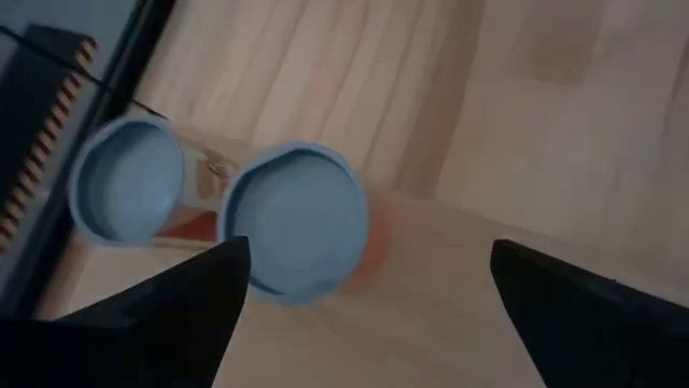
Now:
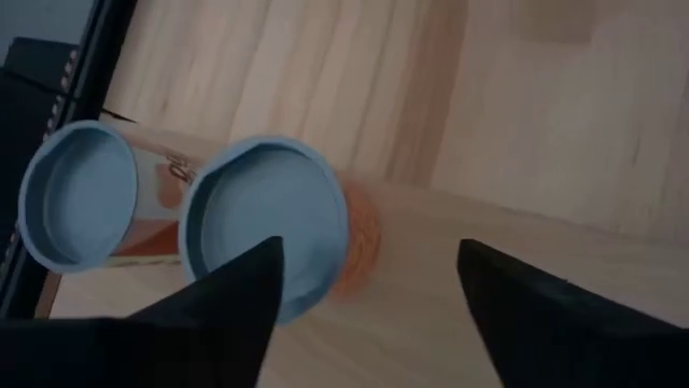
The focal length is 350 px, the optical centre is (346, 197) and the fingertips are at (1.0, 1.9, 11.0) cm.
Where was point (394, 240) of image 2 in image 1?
[400, 243]
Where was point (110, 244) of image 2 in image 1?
[153, 225]
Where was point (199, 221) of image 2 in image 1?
[234, 213]
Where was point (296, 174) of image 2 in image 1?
[327, 177]
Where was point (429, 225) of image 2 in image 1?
[433, 233]
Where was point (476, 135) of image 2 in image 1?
[479, 155]
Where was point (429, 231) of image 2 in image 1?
[433, 237]
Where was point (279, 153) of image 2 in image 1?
[313, 159]
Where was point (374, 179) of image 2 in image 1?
[384, 187]
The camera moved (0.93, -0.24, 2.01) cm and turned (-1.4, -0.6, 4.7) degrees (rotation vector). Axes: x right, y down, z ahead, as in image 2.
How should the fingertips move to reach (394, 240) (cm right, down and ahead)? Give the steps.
In image 1: (400, 243)
Lens distortion: small
With the camera's turn undone = (400, 243) rotated by (1.4, 0.6, -4.7) degrees = (407, 230)
Disparity in x = 407 - 394 = 13 px
Pixels from centre = 407 - 346 = 61 px
Depth = (focal length · move right - pixels from centre · move ahead) / disparity = (350 · 0.93 - 61 · 2.01) / 13 = (325.5 - 122.61) / 13 = 202.89 / 13 = 15.6 cm
Right of the camera = (x - centre x) · depth / focal length = (394 - 346) · 15.6 / 350 = 2.1 cm
Down from the camera = (y - centre y) · depth / focal length = (240 - 197) · 15.6 / 350 = 1.9 cm
Offset = (right, down, depth) - fingertips = (2.1, 1.9, 15.6) - (1.0, 1.9, 11.0) = (1.1, 0.0, 4.6) cm
Between the fingers? no
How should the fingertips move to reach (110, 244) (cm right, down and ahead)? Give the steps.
In image 1: (153, 225)
Lens distortion: small
With the camera's turn undone = (153, 225) rotated by (1.4, 0.6, -4.7) degrees = (161, 232)
Disparity in x = 161 - 110 = 51 px
Pixels from centre = 161 - 346 = -185 px
Depth = (focal length · move right - pixels from centre · move ahead) / disparity = (350 · 0.93 - (-185) · 2.01) / 51 = (325.5 - (-371.85)) / 51 = 697.35 / 51 = 13.7 cm
Right of the camera ≈ -9.4 cm
Down from the camera ≈ 1.9 cm
Offset = (right, down, depth) - fingertips = (-9.4, 1.9, 13.7) - (1.0, 1.9, 11.0) = (-10.4, 0.0, 2.7) cm
Between the fingers? no
